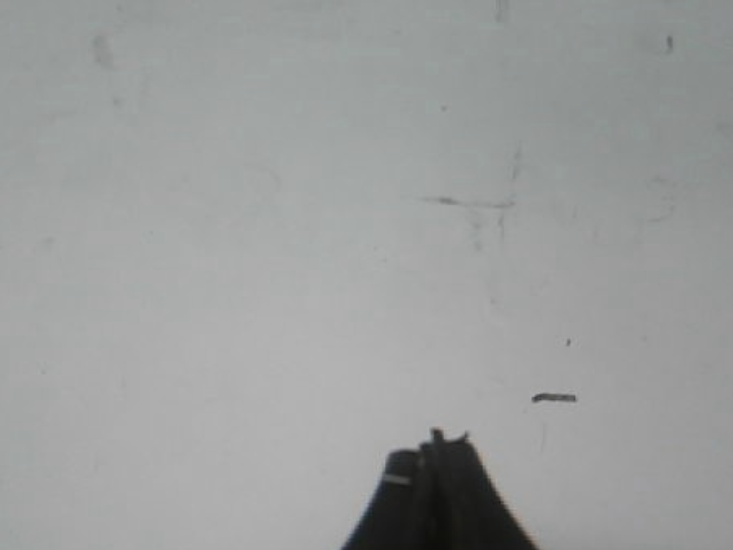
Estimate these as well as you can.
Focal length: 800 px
Depth reading at the spot at (283, 549)?
Answer: 267 mm
Give me the range from the camera to the spot at (299, 209).
Answer: 304 mm
Camera-to-spot at (543, 389) range?
Answer: 277 mm
